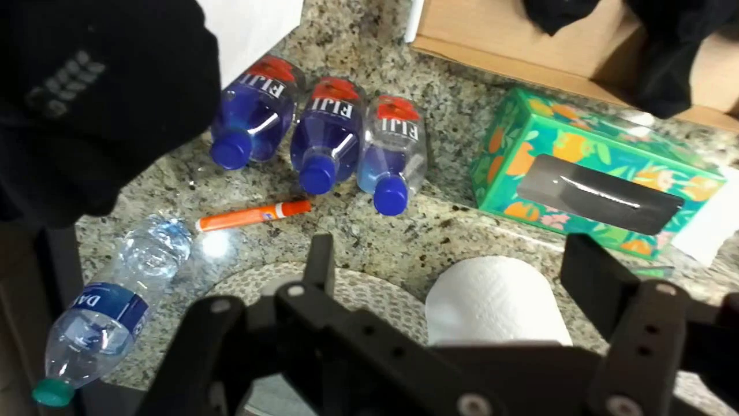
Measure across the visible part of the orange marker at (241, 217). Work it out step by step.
Actual span: about 13.0 cm
Endpoints: (196, 226), (310, 204)
Span in pixels = sqrt((310 - 196)^2 + (226 - 204)^2) = 116 px
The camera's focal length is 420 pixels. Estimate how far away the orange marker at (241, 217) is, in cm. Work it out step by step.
Distance = focal length * actual span / span in pixels = 420 * 13.0 / 116 = 47.1 cm
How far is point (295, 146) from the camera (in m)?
0.396
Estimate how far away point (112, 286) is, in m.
0.385
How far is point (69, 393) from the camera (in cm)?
33.7
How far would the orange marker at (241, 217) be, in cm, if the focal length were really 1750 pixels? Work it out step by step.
Distance = focal length * actual span / span in pixels = 1750 * 13.0 / 116 = 196.1 cm
